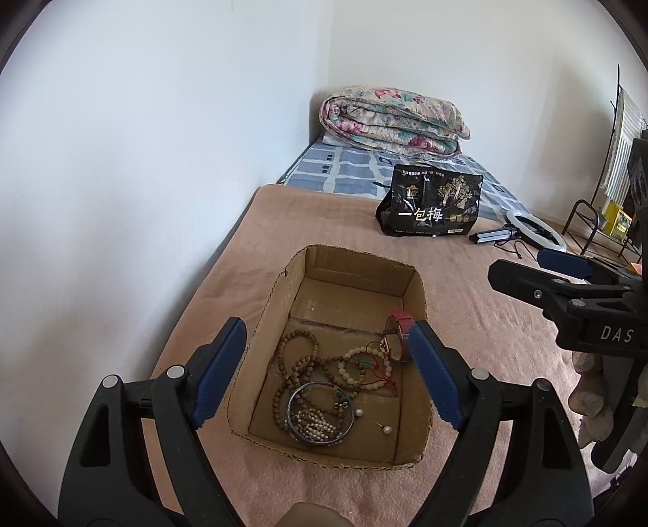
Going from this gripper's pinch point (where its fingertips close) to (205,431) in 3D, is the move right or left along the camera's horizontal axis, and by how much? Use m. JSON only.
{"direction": "left", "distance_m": 0.125}

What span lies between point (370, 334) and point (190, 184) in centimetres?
33.0

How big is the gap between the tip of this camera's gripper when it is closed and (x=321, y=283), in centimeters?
23.9

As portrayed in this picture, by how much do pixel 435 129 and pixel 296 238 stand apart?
974mm

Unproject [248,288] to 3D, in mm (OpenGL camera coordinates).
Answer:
(-113, -48, -359)

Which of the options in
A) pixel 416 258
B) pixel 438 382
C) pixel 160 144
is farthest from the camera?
pixel 416 258

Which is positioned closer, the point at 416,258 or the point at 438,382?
the point at 438,382

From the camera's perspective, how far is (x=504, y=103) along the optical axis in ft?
3.79

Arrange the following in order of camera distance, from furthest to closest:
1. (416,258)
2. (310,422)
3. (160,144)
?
1. (416,258)
2. (160,144)
3. (310,422)

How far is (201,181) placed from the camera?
35.0 cm

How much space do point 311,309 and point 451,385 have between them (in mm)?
269

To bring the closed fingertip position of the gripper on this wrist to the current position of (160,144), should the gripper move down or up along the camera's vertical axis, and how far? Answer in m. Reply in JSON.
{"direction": "up", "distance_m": 0.171}

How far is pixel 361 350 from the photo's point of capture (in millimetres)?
286

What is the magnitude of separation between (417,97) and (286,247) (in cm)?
101.6

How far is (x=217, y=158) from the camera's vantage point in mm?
383

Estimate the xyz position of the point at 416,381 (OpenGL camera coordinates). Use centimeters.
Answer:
(9.7, -13.2, -22.6)

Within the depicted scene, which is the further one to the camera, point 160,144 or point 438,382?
point 160,144

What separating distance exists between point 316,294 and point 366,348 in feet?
0.35

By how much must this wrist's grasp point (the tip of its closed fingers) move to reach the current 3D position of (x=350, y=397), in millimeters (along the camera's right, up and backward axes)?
(29, -118, -106)

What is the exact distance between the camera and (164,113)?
22.4cm

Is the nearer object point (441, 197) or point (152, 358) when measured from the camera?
point (152, 358)

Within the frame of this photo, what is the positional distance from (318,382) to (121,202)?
11.29 inches

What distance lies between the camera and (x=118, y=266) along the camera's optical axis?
20.2cm

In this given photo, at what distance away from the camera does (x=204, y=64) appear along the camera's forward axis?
0.26 metres

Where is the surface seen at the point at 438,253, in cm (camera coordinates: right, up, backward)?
(22.9, 0.5, -46.9)

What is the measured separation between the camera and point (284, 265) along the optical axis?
16.01 inches

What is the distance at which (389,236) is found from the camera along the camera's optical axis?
1.645 ft
